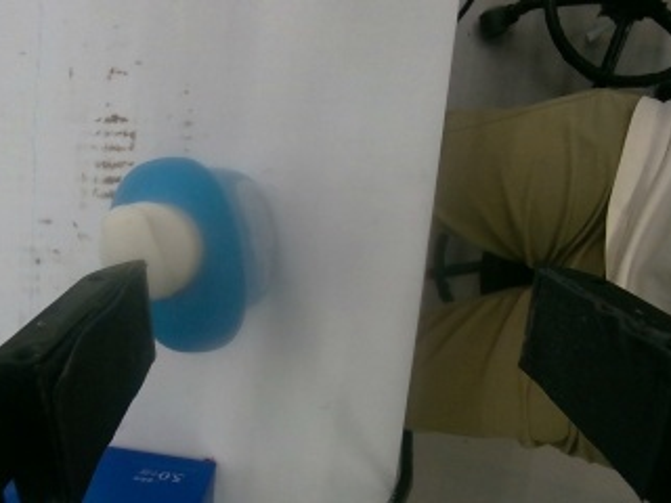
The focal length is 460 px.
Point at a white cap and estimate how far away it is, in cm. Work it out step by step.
Pixel: (147, 231)
Edge pixels: (101, 251), (202, 251)
Size in pixels = 202 - 101 = 101 px
Actual size ≈ 3.2 cm
Depth = focal length * actual size / size in pixels = 460 * 3.2 / 101 = 14.6 cm
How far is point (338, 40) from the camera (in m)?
0.323
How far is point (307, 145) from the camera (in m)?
0.331
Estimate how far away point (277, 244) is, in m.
0.339
